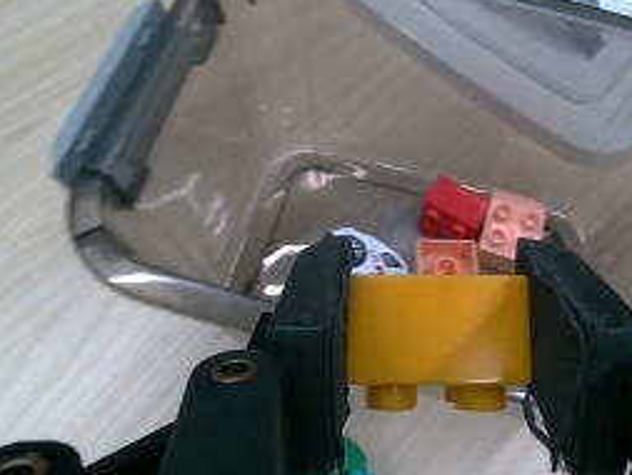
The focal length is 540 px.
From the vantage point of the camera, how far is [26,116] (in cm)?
36.2

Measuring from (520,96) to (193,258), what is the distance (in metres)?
0.18

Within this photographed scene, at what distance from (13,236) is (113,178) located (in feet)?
0.55

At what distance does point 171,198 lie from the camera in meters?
0.24

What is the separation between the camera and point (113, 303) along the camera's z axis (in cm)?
30.7

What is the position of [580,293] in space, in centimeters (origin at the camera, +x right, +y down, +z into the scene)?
(4.1, 0.9, 7.9)

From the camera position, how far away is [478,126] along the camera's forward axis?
287mm

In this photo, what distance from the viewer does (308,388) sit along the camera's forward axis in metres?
0.08

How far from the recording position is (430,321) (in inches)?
3.68

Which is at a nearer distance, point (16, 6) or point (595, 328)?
point (595, 328)

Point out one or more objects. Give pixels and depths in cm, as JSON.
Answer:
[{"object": "red brick", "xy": [453, 206], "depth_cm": 28.7}, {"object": "yellow brick", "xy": [438, 328], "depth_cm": 9.3}, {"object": "bin", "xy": [171, 286], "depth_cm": 17.1}, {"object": "grey latches", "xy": [103, 96], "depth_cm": 21.8}]

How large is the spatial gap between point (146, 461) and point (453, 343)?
5.1 cm

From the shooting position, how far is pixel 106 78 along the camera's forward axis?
0.22 meters

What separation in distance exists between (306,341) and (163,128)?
0.541 ft

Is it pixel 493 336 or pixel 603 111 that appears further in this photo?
pixel 603 111

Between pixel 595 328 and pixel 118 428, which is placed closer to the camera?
pixel 595 328

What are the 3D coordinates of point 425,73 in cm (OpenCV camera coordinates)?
(5.5, -8.1, 26.6)

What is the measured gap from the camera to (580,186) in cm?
30.4
